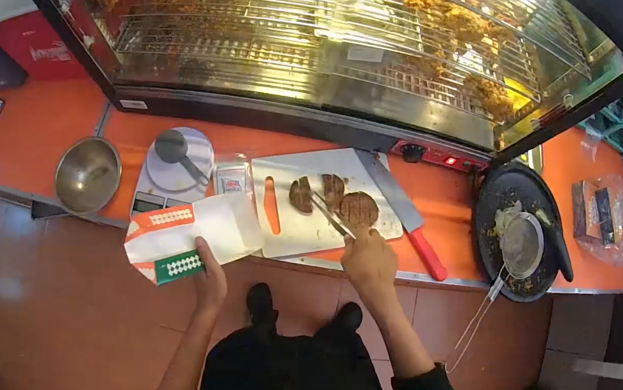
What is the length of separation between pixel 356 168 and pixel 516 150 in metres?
0.347

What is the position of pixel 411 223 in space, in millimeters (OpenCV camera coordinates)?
(217, 61, 661)

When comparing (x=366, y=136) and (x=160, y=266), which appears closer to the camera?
(x=160, y=266)

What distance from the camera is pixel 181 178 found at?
586 mm

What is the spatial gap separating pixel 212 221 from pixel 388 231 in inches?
14.01

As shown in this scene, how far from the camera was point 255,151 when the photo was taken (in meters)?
0.656

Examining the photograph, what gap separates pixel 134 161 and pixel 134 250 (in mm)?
394

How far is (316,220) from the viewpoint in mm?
633

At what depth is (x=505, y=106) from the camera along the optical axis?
0.512 m

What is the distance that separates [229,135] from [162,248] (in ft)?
1.140

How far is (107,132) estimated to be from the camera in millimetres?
637

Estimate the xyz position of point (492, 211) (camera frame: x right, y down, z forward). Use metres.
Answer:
(0.435, 0.035, 0.666)

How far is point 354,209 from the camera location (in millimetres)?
641

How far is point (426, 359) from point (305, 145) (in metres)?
0.477

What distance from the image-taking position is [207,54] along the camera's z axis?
564mm

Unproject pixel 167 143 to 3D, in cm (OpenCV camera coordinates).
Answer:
(-28.5, -10.4, 57.7)

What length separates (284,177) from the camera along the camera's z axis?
643 millimetres

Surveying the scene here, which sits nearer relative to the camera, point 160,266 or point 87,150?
point 160,266

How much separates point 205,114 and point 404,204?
1.664ft

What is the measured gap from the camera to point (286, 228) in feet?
2.067
